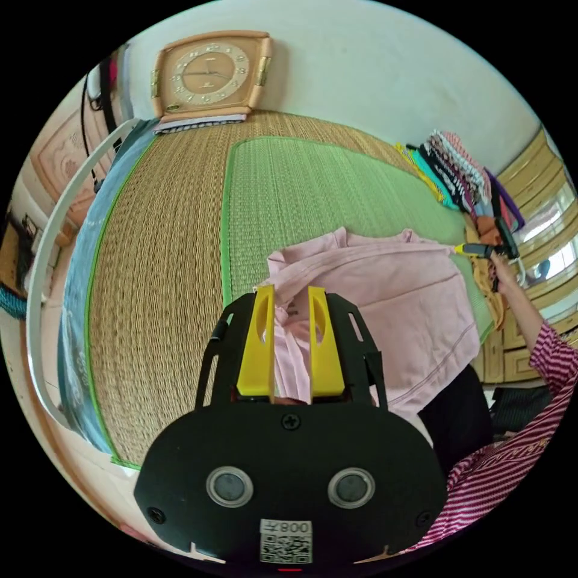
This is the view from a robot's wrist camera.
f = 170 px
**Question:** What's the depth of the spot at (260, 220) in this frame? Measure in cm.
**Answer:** Approx. 27.6 cm.

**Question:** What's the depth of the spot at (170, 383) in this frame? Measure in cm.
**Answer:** Approx. 17.7 cm.

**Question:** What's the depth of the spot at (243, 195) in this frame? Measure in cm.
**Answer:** Approx. 28.4 cm.

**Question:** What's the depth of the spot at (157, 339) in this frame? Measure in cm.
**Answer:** Approx. 18.9 cm.

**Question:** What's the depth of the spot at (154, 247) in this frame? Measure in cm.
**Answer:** Approx. 22.2 cm.

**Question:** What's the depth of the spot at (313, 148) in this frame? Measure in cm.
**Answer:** Approx. 39.0 cm.

